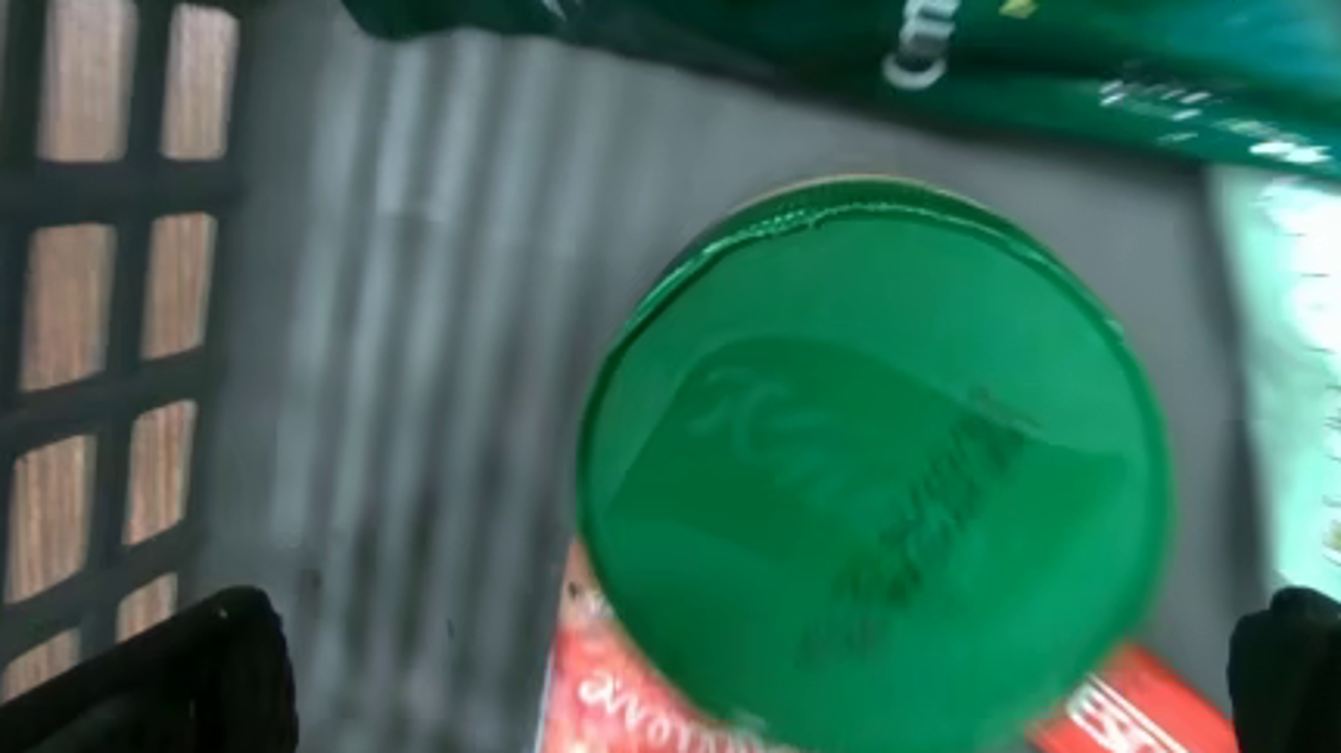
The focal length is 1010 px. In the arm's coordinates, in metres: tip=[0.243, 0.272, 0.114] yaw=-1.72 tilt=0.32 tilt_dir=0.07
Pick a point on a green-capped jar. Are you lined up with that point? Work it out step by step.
Green-capped jar: pixel (875, 490)
Spot straight below the gripper: (778, 567)
Error right in the picture ≈ 0.011 m
Error up in the picture ≈ 0.010 m
Picture right, in the arm's axes = (cos(yaw), sin(yaw)) = (cos(-1.72), sin(-1.72)) = (-0.149, -0.989)
Picture up, in the arm's axes = (-sin(yaw), cos(yaw)) = (0.989, -0.149)
Move = error right * picture right + error up * picture up = 0.011 * (-0.149, -0.989) + 0.010 * (0.989, -0.149) = (0.008, -0.012) m
Target = tip + move = (0.243, 0.272) + (0.008, -0.012) = (0.251, 0.260) m
Length of the move = sqrt(0.008^2 + (-0.012)^2) = 0.014 m
Lined up (within 0.02 m)? 0.014 < 0.02, so yes
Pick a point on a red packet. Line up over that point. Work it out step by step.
Red packet: pixel (1137, 735)
Spot straight below the gripper: (778, 567)
Error right in the picture ≈ 0.064 m
Error up in the picture ≈ -0.064 m
Picture right, in the arm's axes = (cos(yaw), sin(yaw)) = (cos(-1.72), sin(-1.72)) = (-0.149, -0.989)
Picture up, in the arm's axes = (-sin(yaw), cos(yaw)) = (0.989, -0.149)
Move = error right * picture right + error up * picture up = 0.064 * (-0.149, -0.989) + (-0.064) * (0.989, -0.149) = (-0.073, -0.054) m
Target = tip + move = (0.243, 0.272) + (-0.073, -0.054) = (0.170, 0.218) m
Length of the move = sqrt((-0.073)^2 + (-0.054)^2) = 0.091 m
Lined up already (within 0.02 m)? 0.091 >= 0.02, so no
